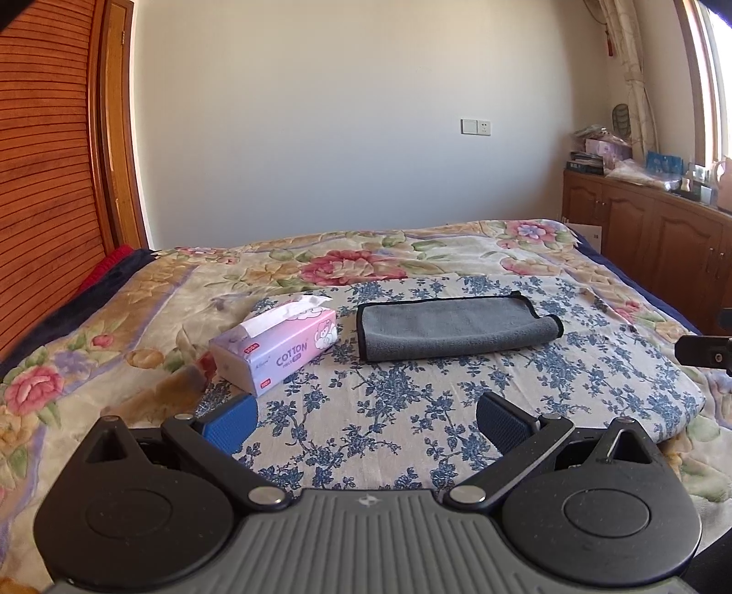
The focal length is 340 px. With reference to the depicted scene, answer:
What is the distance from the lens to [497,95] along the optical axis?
1485mm

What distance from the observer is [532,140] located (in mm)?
1595

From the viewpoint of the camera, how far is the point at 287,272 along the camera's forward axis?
2.810 feet

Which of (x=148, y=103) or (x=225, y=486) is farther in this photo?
(x=148, y=103)

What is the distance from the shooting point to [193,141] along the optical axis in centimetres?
150.3

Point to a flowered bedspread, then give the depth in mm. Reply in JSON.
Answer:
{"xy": [343, 260], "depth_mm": 908}

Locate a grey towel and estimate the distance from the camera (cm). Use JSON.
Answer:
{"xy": [455, 327], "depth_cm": 49.9}

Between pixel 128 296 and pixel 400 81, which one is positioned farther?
pixel 400 81

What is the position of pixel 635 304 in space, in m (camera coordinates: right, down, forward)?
(0.600, -0.027, 0.595)

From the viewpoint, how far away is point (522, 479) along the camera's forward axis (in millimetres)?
66

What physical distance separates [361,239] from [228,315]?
520mm

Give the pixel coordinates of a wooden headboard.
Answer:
(46, 182)

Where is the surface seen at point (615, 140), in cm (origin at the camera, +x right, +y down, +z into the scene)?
(132.0, -94.9, 128.2)

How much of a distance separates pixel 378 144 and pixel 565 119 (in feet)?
3.80

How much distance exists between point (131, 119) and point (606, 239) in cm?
268.4

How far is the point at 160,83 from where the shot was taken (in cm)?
130.4

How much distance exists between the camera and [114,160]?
4.227 ft

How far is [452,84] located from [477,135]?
12.42 inches

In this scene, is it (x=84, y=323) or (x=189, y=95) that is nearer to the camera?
(x=84, y=323)

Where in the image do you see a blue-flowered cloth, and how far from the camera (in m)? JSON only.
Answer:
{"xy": [412, 412], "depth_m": 0.352}

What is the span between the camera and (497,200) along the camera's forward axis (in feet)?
5.78

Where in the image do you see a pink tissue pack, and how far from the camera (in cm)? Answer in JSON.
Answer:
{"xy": [274, 345], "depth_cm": 38.7}
